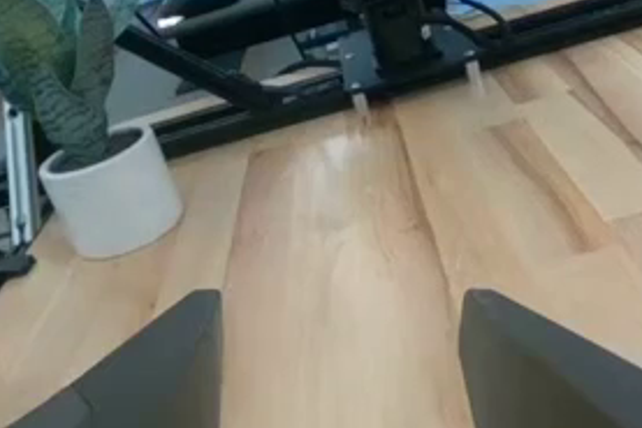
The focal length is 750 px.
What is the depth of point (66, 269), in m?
0.59
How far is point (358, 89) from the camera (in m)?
0.69
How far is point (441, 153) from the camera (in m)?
0.56
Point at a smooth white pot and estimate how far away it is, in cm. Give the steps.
Location: (114, 200)
Endpoints: (59, 218), (167, 170)
Size in pixels = √((167 − 59)² + (218 − 170)²) = 118 px
Real size ≈ 9.0 cm
Distance from the camera = focal length × real size / size in pixels = 750 × 9.0 / 118 = 57.2 cm
